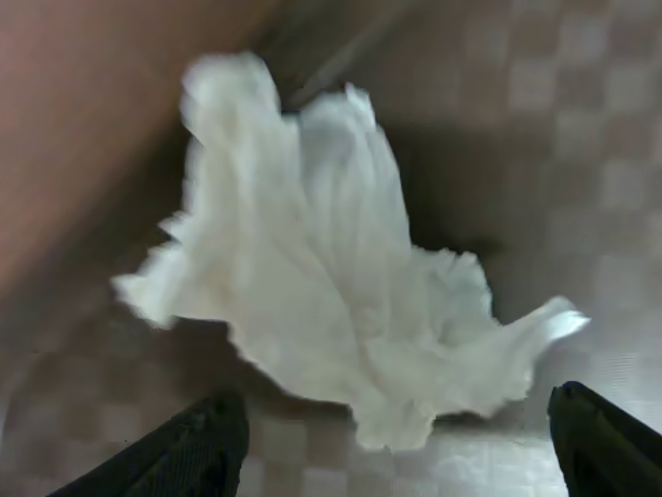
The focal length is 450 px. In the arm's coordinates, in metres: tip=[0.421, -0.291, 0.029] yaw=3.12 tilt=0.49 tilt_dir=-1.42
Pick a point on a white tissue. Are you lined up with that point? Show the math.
White tissue: pixel (353, 309)
Going straight down, the gripper lands at: (389, 407)
Error right in the picture: about -0.007 m
Error up in the picture: about 0.021 m
Picture right, in the arm's axes = (cos(yaw), sin(yaw)) = (cos(3.12), sin(3.12)) = (-1.000, 0.022)
Picture up, in the arm's axes = (-sin(yaw), cos(yaw)) = (-0.022, -1.000)
Move = error right * picture right + error up * picture up = -0.007 * (-1.000, 0.022) + 0.021 * (-0.022, -1.000) = (0.007, -0.021) m
Target = tip + move = (0.421, -0.291) + (0.007, -0.021) = (0.428, -0.312) m
Length of the move = sqrt(0.007^2 + (-0.021)^2) = 0.022 m
Lined up (within 0.02 m)? 0.022 >= 0.02, so no
